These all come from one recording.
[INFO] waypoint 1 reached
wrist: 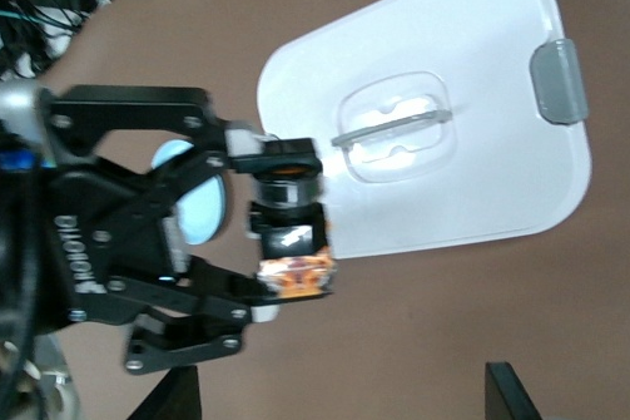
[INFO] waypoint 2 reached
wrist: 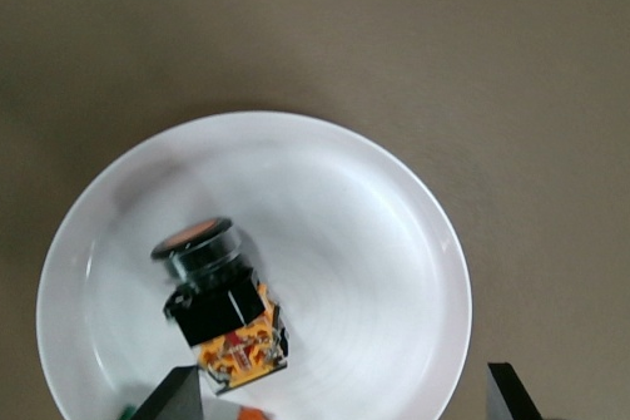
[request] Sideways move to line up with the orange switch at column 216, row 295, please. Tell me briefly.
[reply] About 5.1 cm to the left, I think.
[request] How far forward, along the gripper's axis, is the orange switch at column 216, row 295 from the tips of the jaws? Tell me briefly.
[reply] 3.1 cm ahead.
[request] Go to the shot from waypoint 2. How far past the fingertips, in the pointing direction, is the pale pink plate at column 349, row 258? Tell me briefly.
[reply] Around 6.6 cm forward.
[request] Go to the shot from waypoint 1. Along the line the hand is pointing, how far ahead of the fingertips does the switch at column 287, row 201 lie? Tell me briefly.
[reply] Something like 9.9 cm.
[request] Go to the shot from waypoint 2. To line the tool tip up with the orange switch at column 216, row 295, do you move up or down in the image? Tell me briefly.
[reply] That's a move up.
